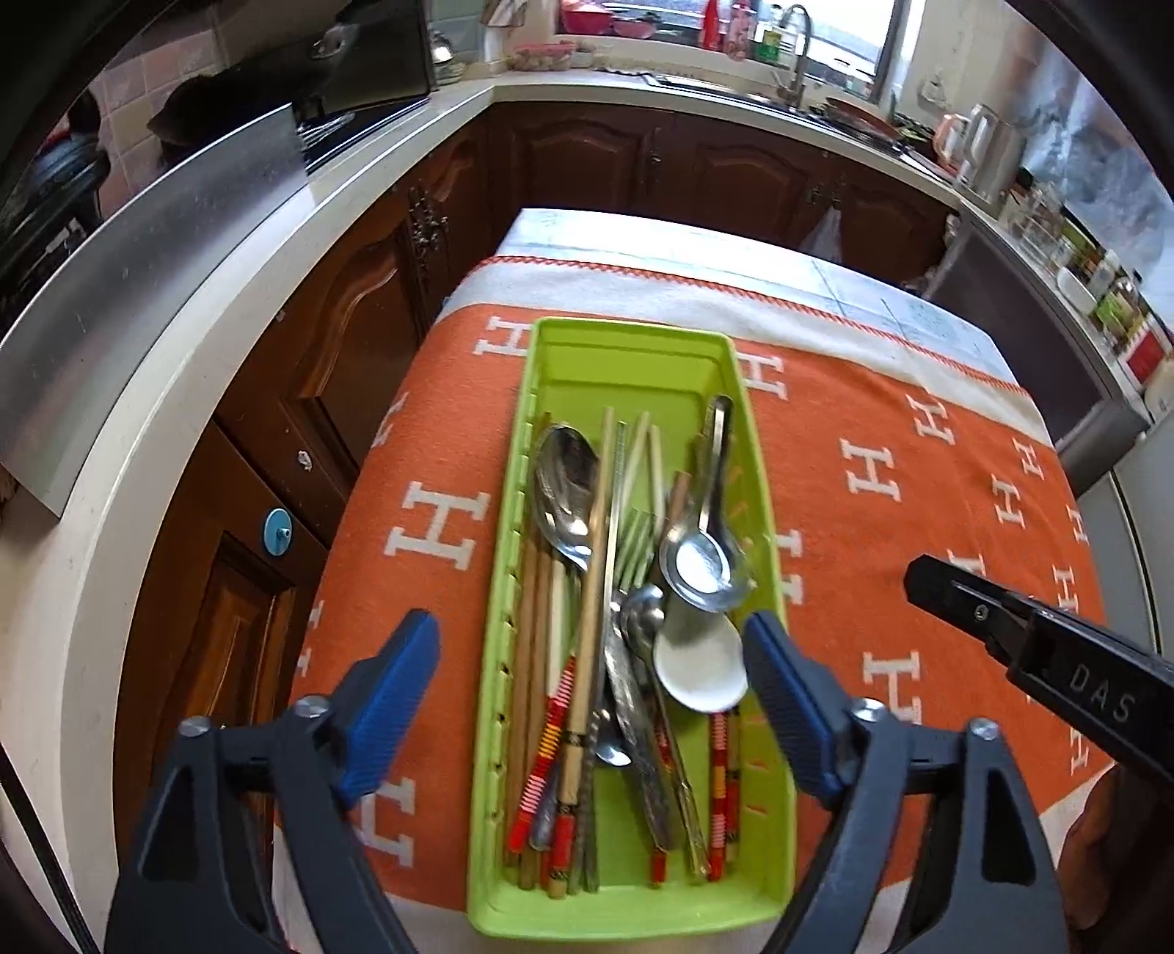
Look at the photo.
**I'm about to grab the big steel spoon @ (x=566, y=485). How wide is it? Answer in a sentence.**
That'd be about 2.9 centimetres.

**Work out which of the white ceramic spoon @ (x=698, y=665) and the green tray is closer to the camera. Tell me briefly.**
the white ceramic spoon

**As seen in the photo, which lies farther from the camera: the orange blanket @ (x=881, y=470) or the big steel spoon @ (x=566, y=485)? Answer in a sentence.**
That would be the orange blanket.

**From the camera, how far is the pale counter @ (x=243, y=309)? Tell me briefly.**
Depth: 19.7 centimetres.

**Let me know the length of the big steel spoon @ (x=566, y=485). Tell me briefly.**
Looks like 6.2 centimetres.

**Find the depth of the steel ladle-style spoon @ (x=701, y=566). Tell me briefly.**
19.8 centimetres from the camera.

